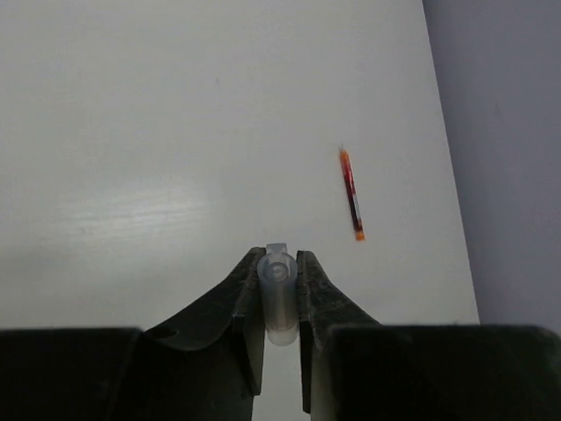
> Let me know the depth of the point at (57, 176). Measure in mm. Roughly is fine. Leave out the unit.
292
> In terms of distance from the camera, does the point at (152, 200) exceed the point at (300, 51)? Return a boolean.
False
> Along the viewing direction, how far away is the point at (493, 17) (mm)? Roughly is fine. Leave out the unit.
633
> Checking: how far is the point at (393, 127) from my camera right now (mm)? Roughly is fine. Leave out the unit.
574
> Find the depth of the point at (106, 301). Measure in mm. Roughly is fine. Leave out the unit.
302
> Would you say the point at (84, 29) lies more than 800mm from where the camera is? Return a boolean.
False
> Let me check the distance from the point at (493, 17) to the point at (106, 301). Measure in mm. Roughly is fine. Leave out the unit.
704
